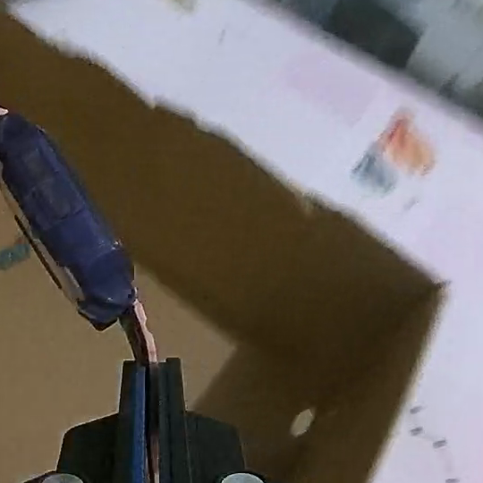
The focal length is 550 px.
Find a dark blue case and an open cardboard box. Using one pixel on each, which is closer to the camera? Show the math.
Dark blue case: pixel (60, 216), depth ≈ 11.0 cm
Open cardboard box: pixel (324, 374), depth ≈ 28.8 cm
Compare the depths: 11.0 < 28.8
Answer: dark blue case
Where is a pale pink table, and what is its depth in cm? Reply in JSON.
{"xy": [367, 122], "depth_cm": 49.3}
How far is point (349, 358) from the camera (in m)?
0.269
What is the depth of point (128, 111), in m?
0.266
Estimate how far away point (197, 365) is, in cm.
29.0
